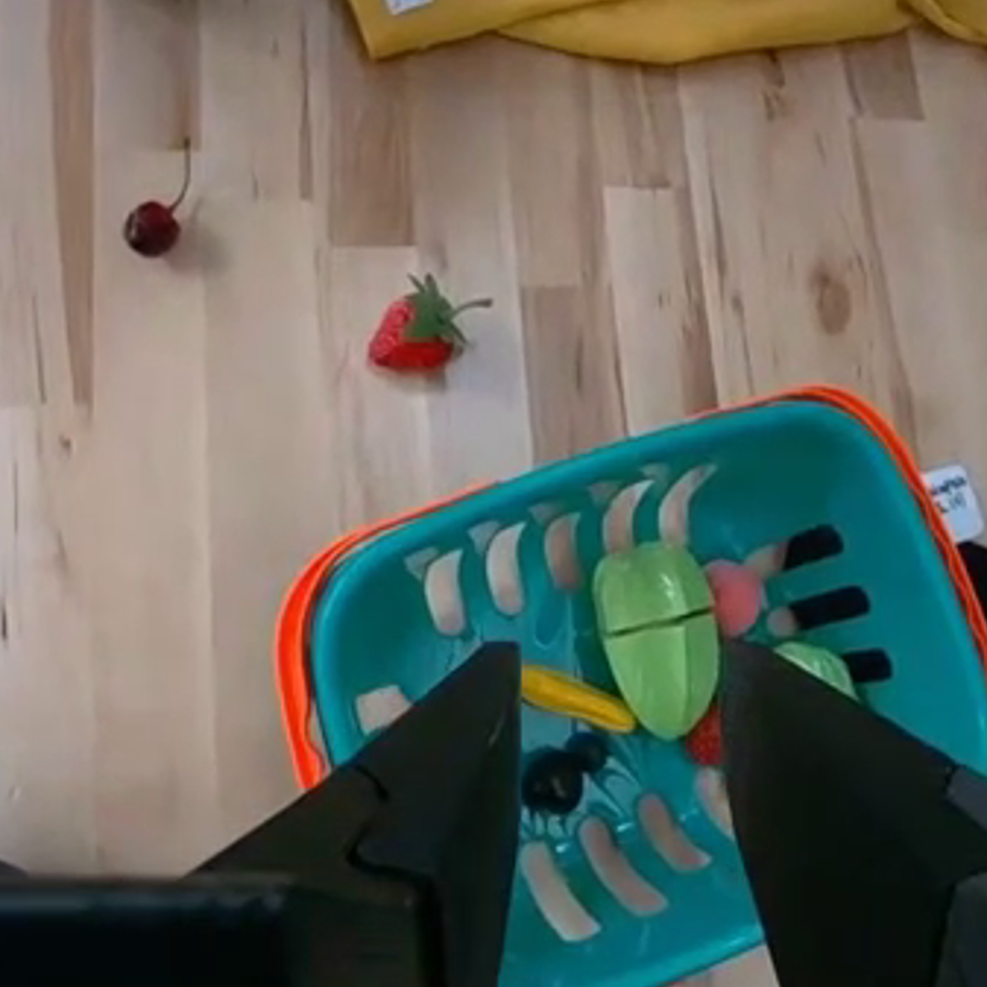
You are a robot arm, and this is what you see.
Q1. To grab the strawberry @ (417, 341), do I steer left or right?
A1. Left

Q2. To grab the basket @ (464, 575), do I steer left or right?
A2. Left

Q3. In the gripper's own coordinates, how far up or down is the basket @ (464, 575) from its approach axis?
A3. Down by 9.7 centimetres

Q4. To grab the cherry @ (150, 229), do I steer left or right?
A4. Left

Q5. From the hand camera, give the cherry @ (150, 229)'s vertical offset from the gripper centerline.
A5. Up by 3.8 centimetres

